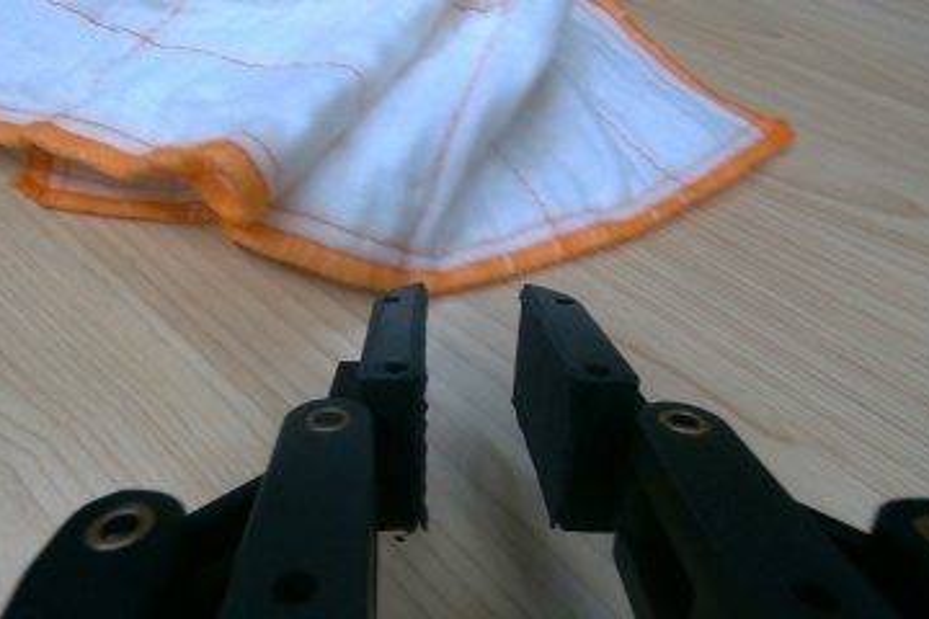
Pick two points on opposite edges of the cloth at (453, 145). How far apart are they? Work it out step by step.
True size ≈ 22.5 cm
Endpoints: (6, 145), (783, 145)
Size in the image = 783 - 6 = 777 px
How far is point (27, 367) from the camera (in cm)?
13.4
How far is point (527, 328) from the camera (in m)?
0.095
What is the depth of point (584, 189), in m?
0.165
